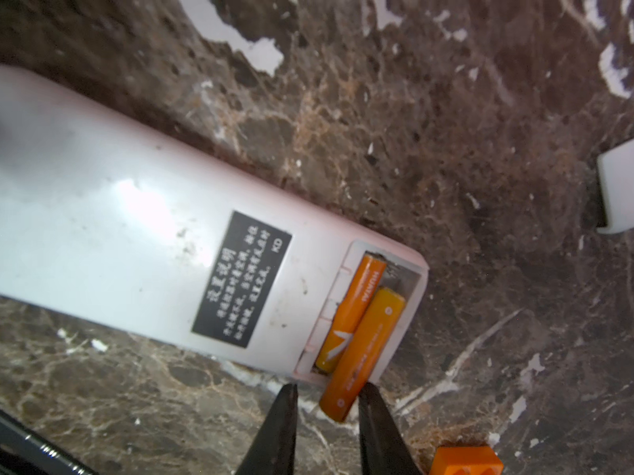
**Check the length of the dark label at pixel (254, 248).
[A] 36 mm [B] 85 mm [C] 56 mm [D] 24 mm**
[A]

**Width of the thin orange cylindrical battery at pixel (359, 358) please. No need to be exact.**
10 mm

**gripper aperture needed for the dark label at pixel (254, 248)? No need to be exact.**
17 mm

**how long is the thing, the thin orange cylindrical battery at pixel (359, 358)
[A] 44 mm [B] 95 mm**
[A]

